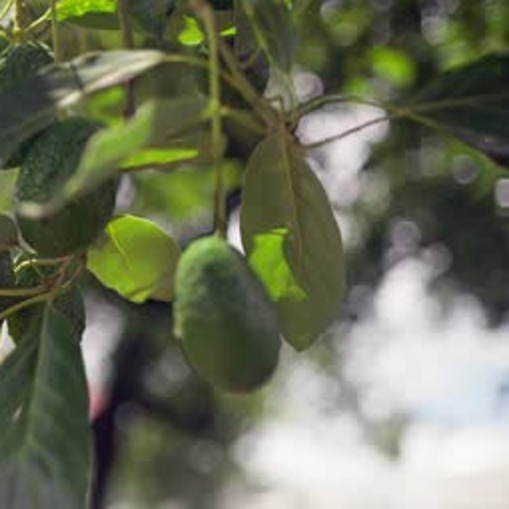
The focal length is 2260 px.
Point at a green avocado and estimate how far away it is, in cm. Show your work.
Location: (224, 318)
Endpoints: (198, 240), (250, 390)
Span in the image = √((250 - 198)² + (390 - 240)²) = 159 px
True span ≈ 9.0 cm
Distance from the camera = focal length × true span / span in the image = 2260 × 9.0 / 159 = 127.9 cm
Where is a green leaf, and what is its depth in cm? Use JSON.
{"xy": [32, 108], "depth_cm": 131.7}
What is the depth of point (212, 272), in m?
1.291
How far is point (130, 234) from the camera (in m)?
1.617
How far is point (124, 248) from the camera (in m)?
1.613
